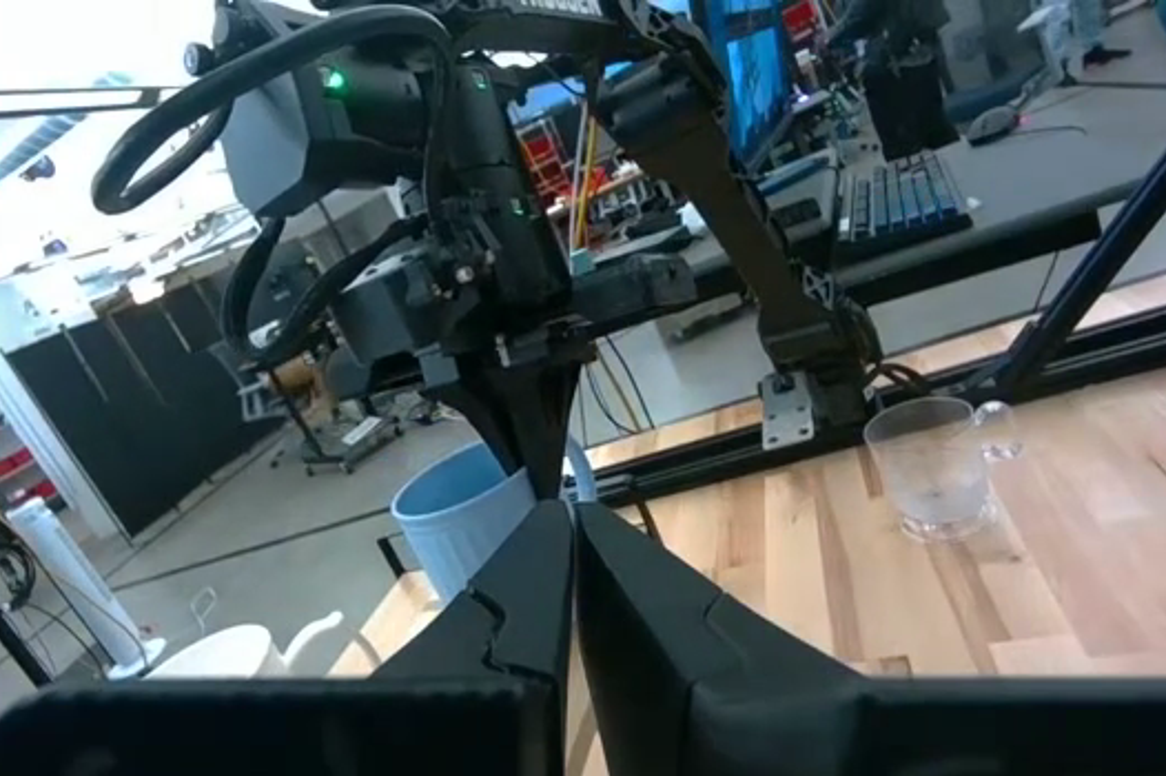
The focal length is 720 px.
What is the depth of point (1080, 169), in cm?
91.2
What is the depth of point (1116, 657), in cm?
38.1
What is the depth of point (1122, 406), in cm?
55.9
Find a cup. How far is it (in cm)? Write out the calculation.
Pixel: (938, 440)
Edges: (929, 398), (974, 531)
Apparent size = sqrt((974 - 929)**2 + (531 - 398)**2) = 140 px
Physical size ~ 11.1 cm
Distance from the camera = focal length * physical size / apparent size = 720 * 11.1 / 140 = 57.1 cm
